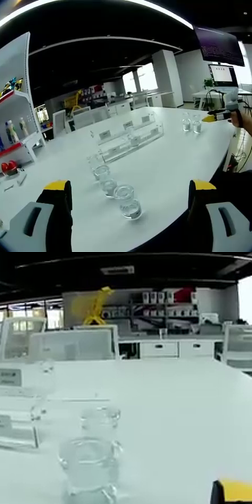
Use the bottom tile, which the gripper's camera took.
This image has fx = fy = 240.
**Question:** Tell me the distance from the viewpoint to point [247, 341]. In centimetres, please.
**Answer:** around 237.3 cm

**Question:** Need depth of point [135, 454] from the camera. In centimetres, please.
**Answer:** around 31.8 cm

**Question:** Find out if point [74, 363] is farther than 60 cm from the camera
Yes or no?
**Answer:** yes

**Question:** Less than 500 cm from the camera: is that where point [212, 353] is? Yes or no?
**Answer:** yes

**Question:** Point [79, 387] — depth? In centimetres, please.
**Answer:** around 67.1 cm

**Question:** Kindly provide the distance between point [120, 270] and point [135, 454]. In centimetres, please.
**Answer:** around 554.3 cm

